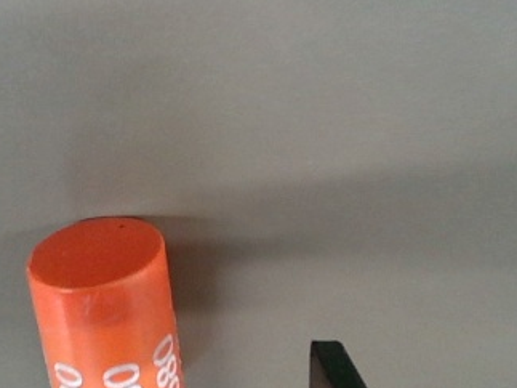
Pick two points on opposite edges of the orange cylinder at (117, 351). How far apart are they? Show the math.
Actual span ≈ 4.4 cm
Opposite edges: (46, 362), (178, 342)
Span in pixels = √((178 - 46)² + (362 - 342)²) = 134 px
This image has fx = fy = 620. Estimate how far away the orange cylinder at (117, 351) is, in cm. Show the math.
Distance from the camera = focal length · actual span / span in pixels = 620 · 4.4 / 134 = 20.4 cm
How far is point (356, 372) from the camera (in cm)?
13.1
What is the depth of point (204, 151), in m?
0.21
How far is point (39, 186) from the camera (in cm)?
22.4
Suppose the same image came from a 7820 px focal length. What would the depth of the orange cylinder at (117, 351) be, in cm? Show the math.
Distance from the camera = focal length · actual span / span in pixels = 7820 · 4.4 / 134 = 256.8 cm
